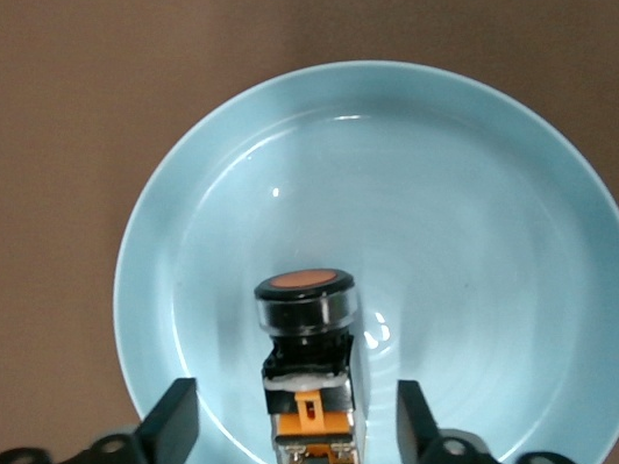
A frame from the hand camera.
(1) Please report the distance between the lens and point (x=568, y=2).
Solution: Depth: 150 millimetres.
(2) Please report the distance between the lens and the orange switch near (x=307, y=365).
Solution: Depth: 139 millimetres.
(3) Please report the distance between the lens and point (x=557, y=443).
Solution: Depth: 159 millimetres.
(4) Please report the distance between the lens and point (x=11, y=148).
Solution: Depth: 193 millimetres.
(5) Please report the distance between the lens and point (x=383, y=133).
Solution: Depth: 159 millimetres.
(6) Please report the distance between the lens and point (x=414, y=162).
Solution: Depth: 159 millimetres.
